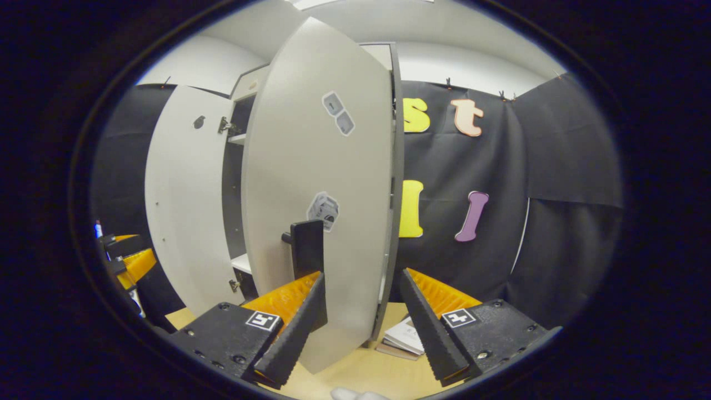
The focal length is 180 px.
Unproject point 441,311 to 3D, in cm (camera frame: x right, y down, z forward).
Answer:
(4.9, 7.1, 7.7)

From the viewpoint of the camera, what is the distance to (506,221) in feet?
2.119

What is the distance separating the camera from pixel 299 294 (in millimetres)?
104

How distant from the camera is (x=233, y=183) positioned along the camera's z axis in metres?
0.463

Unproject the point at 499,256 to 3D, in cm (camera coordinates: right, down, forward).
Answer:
(75.1, 31.3, 66.9)

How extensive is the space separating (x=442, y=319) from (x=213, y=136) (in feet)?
1.951

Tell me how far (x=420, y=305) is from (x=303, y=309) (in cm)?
7.1

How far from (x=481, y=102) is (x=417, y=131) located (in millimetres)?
459

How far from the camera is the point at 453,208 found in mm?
736

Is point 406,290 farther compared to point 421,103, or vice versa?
point 421,103

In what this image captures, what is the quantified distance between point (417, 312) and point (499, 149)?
3.079ft

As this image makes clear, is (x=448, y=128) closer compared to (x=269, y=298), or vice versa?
(x=269, y=298)

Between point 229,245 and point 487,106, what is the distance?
53.10 inches

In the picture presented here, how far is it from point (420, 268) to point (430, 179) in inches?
19.52

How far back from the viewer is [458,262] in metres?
0.759

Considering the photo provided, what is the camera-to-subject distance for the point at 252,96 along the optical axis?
366 millimetres

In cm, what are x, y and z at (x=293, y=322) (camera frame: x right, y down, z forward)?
(-3.4, 7.2, 7.1)

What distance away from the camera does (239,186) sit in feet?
1.617

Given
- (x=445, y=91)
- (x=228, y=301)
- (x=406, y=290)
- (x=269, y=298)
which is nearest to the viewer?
(x=269, y=298)

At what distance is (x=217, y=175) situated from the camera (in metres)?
0.390

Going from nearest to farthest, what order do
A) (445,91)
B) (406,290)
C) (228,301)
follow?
(406,290) → (228,301) → (445,91)

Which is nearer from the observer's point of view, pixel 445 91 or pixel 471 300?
pixel 471 300

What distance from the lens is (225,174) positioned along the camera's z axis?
0.424 meters
